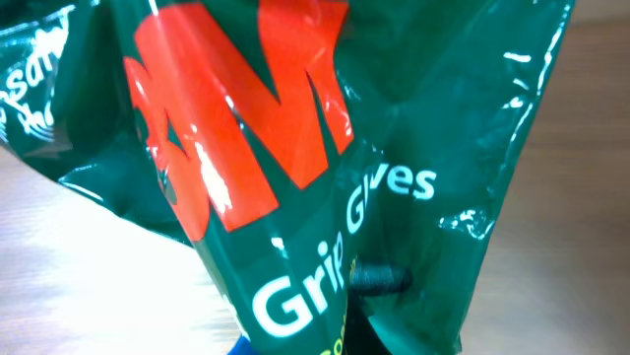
the point at (569, 317) depth value: 28.6 centimeters
camera depth of the point at (165, 285): 31.1 centimeters
the point at (521, 284) depth estimate: 29.3 centimeters
